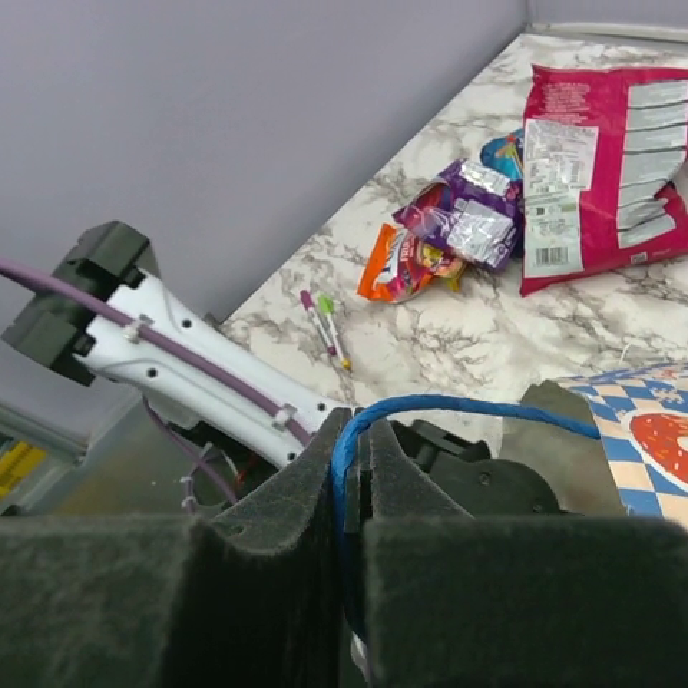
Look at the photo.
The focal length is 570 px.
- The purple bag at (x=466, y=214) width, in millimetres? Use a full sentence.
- Edge to edge, the purple bag at (x=466, y=214) spans 129 mm.
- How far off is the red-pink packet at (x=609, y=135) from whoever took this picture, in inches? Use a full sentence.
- The camera is separated from the red-pink packet at (x=609, y=135) by 23.5 in.
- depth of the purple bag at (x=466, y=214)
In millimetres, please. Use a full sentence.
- Seen from the camera, the purple bag at (x=466, y=214) lies at a depth of 662 mm.
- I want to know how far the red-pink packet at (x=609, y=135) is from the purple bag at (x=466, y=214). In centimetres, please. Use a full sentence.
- Measured point to point, the red-pink packet at (x=609, y=135) and the purple bag at (x=466, y=214) are 17.2 cm apart.
